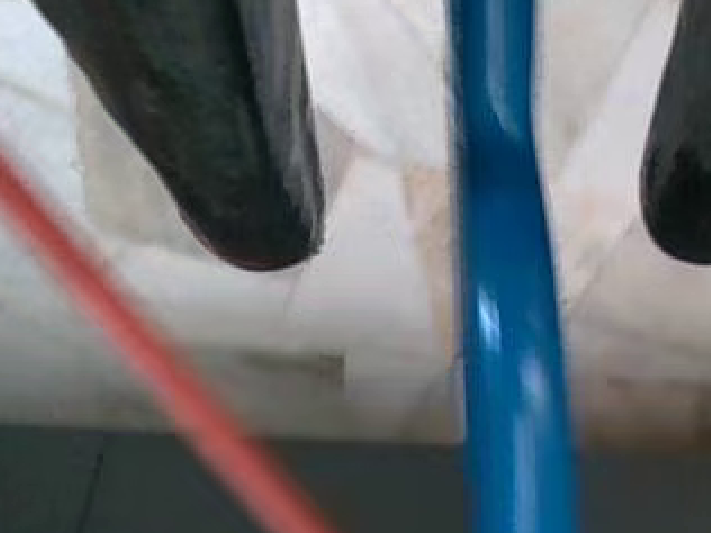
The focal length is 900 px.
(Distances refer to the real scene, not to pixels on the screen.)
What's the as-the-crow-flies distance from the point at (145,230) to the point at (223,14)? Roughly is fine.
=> 937 mm
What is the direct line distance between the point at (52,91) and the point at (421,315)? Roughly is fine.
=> 451 mm
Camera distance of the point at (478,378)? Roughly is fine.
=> 80 mm
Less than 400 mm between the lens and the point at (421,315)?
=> nope
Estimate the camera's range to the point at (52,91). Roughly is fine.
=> 888 mm
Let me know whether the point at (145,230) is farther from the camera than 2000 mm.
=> nope
